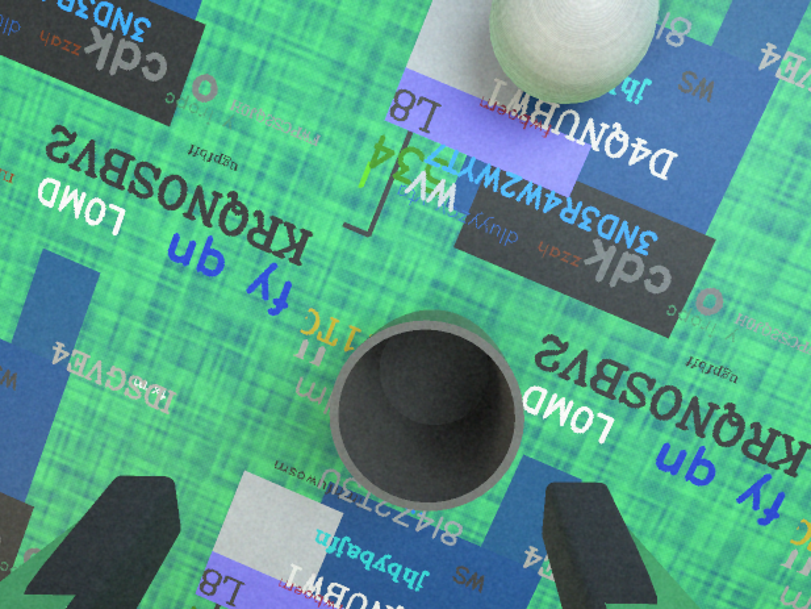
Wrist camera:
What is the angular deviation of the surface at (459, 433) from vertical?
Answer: Approx. 6 deg.
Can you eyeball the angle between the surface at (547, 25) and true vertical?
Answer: Approx. 54 deg.
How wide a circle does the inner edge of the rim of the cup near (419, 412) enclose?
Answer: Approx. 6.2 cm.
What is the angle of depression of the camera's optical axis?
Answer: Approx. 83 deg.
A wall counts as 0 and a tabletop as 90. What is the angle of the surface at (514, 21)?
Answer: Approx. 38 deg.
